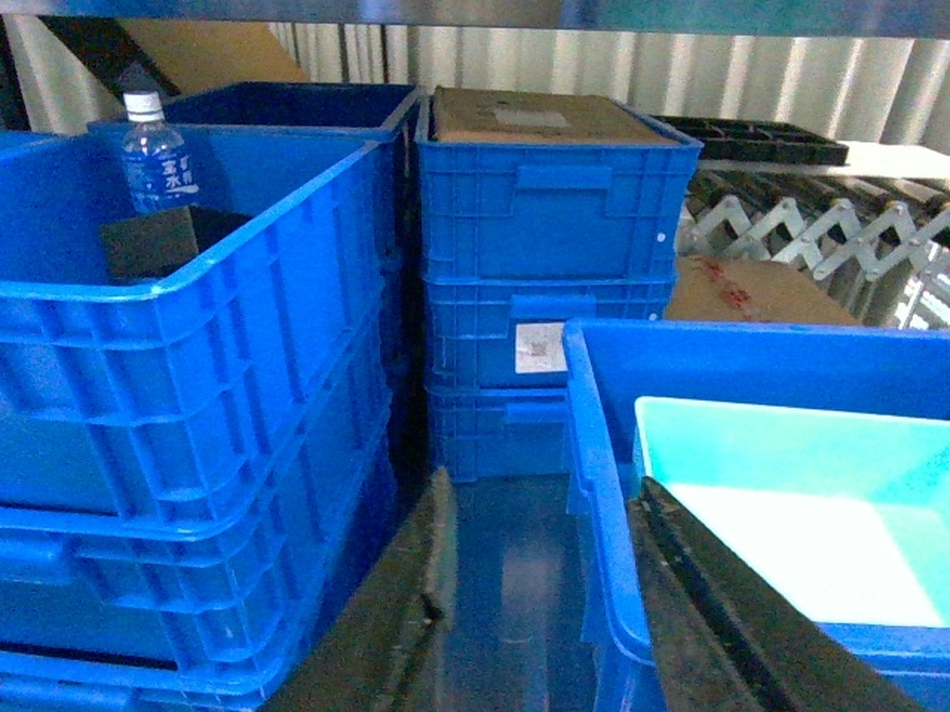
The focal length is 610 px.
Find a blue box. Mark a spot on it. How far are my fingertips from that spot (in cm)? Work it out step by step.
Where the fingertips would meet: pixel (542, 506), depth ≈ 10.0 cm
Blue box: pixel (512, 211), depth ≈ 67.5 cm
Ahead = object depth - fingertip depth = 67.5 - 10.0 = 57.5 cm
Right of the fingertips ≈ 1.7 cm
Down from the fingertips ≈ -20.0 cm
Distance = √(ahead² + right² + down²) = √(57.5² + 1.7² + (-20.0)²) = 60.9 cm
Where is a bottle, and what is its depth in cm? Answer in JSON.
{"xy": [156, 159], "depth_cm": 58.6}
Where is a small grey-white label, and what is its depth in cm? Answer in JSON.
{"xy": [539, 352], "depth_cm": 77.2}
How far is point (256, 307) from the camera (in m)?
0.390
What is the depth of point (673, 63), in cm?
163.1
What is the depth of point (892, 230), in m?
1.211
